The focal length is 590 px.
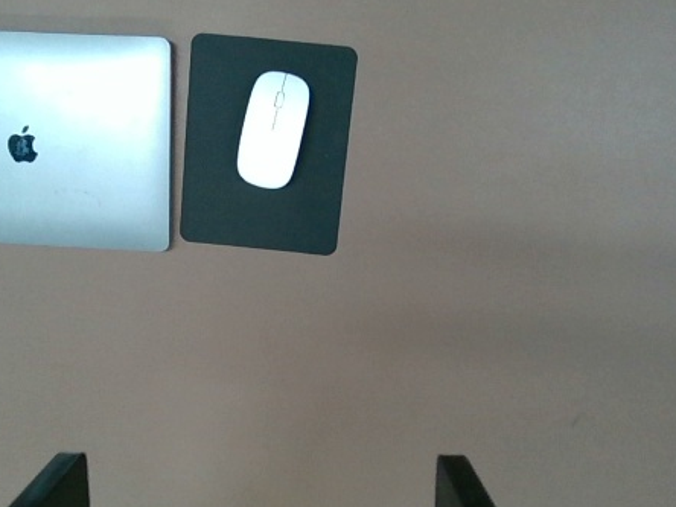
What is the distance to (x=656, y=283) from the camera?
63.8 centimetres

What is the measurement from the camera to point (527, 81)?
59.4 centimetres

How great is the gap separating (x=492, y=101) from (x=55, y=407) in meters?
0.57

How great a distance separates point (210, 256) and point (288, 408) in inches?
7.45

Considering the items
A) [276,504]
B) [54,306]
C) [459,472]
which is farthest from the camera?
[276,504]

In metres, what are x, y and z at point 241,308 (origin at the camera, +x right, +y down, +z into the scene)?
(-0.104, 0.059, 0.624)

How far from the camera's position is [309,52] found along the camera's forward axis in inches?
22.81

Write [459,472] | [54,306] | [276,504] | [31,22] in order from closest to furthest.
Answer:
[459,472]
[31,22]
[54,306]
[276,504]

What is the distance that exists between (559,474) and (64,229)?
0.60m

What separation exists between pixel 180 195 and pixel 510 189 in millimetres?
338

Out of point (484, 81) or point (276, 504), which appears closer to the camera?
point (484, 81)

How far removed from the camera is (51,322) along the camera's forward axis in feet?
2.03

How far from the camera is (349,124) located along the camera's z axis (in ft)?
1.95

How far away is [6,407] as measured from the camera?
0.63 m

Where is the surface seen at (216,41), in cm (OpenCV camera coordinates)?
(-11.9, -20.7, 57.4)

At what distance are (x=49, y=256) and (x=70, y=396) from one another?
0.524ft

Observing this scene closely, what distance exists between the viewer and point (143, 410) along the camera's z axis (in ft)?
2.10

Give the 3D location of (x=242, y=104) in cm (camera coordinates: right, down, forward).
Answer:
(-9.6, -14.9, 58.5)

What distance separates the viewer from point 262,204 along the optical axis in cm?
60.5

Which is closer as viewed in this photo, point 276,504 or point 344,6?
point 344,6

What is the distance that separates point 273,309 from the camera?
626 mm

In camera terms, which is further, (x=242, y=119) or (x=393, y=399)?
(x=393, y=399)

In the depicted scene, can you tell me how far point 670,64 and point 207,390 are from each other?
577 millimetres
